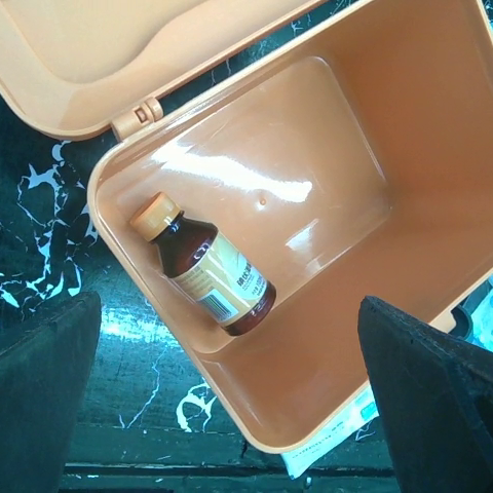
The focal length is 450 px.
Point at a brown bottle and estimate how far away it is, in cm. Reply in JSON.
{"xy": [207, 267], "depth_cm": 26.4}
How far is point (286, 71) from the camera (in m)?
0.317
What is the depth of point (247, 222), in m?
0.319
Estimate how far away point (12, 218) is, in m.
0.268
